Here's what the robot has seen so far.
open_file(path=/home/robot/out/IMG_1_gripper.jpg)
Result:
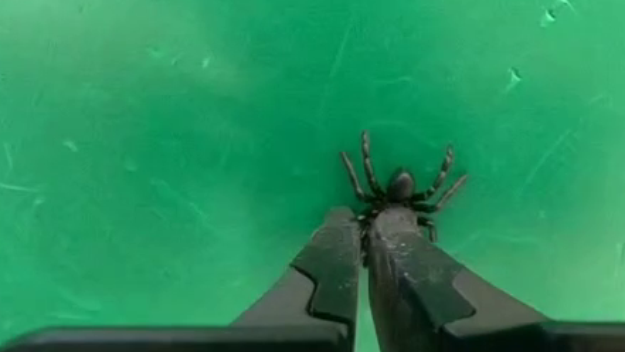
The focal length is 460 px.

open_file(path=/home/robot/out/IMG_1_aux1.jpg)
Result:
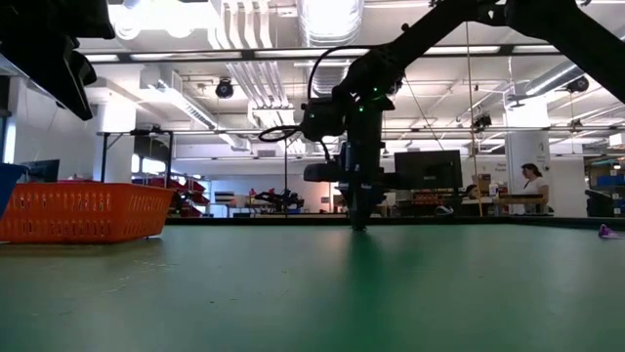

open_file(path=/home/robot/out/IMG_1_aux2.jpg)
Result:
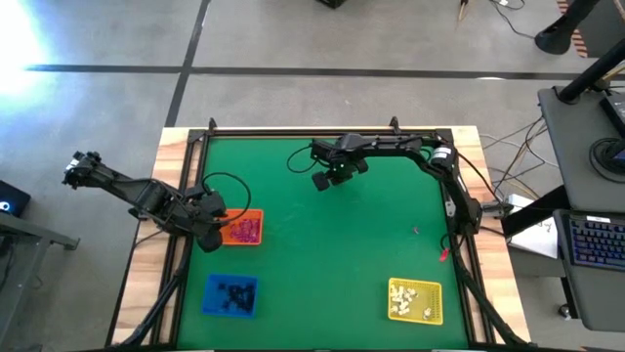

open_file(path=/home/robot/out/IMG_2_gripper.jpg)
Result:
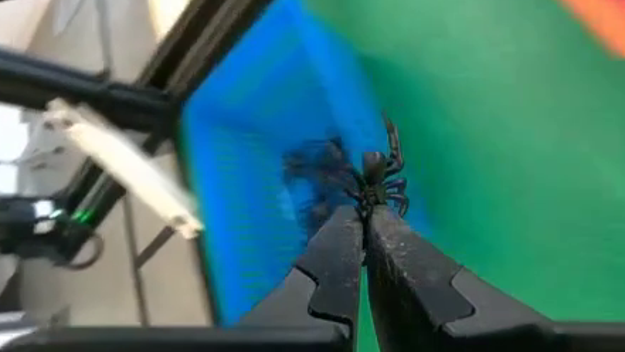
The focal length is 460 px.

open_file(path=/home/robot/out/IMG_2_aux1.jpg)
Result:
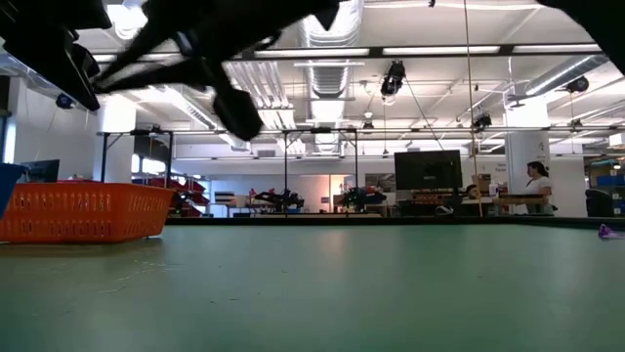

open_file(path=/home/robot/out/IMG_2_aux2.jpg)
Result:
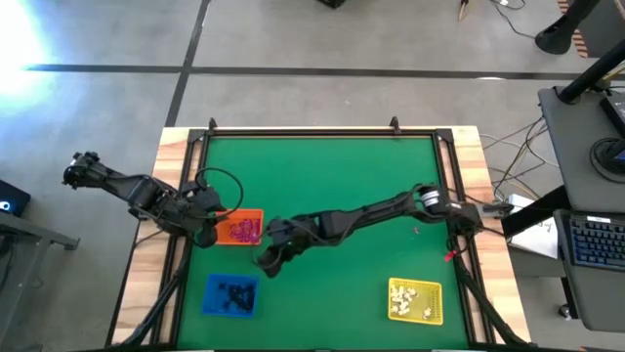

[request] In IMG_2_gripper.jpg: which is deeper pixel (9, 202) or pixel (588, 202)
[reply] pixel (9, 202)
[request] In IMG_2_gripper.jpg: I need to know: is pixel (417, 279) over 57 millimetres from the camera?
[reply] yes
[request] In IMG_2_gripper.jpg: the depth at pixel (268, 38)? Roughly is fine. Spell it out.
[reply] two hundred sixty-one millimetres
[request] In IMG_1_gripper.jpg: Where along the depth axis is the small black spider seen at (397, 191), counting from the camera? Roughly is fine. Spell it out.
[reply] one hundred three millimetres
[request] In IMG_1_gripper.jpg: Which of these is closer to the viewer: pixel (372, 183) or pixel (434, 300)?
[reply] pixel (434, 300)
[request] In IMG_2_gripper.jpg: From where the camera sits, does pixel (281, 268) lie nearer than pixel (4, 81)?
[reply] yes
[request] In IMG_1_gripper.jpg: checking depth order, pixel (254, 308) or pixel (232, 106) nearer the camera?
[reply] pixel (254, 308)
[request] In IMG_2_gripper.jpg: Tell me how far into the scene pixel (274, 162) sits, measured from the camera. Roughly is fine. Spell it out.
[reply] three hundred thirteen millimetres
